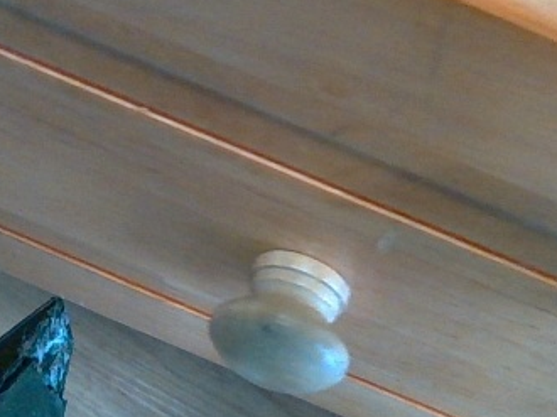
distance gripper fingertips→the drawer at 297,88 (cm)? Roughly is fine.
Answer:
roughly 4 cm
